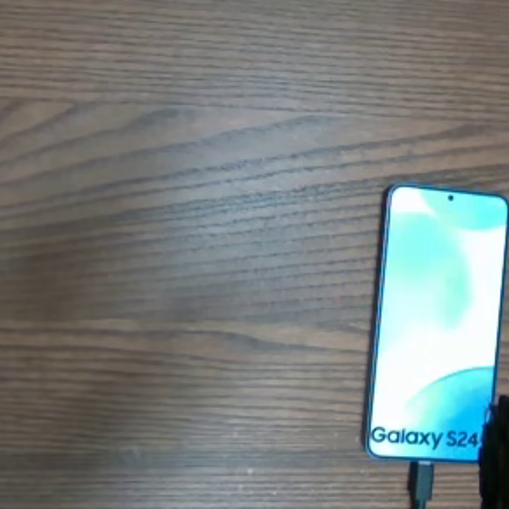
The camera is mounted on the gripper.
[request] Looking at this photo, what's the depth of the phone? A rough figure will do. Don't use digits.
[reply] thirty-three centimetres
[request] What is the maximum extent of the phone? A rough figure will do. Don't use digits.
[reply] sixteen centimetres
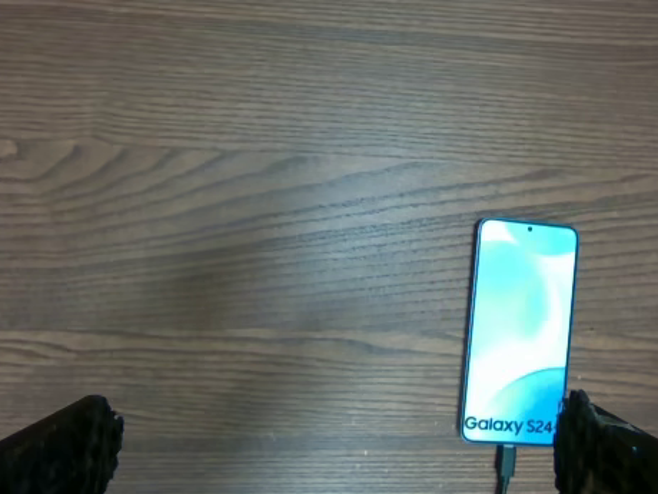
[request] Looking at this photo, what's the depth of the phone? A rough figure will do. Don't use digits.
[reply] thirty-three centimetres
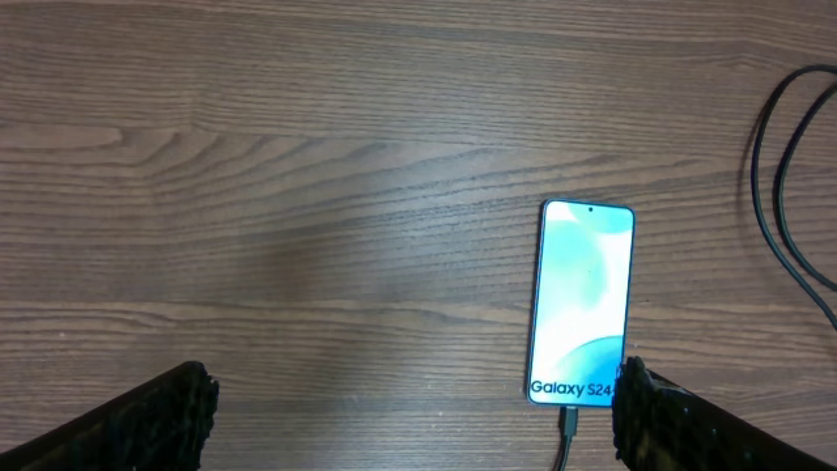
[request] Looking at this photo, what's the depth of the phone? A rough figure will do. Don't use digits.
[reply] thirty-three centimetres
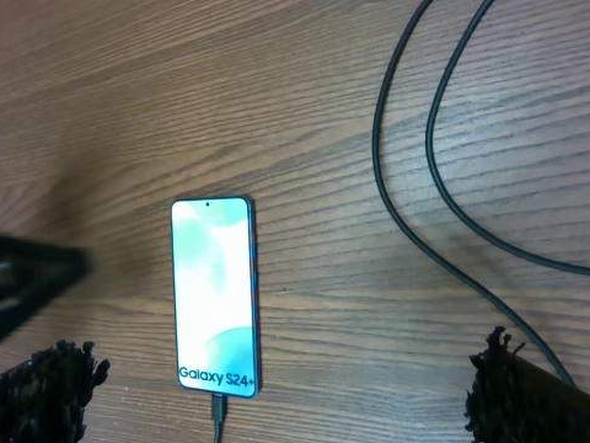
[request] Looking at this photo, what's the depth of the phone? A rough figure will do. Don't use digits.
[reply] thirty-two centimetres
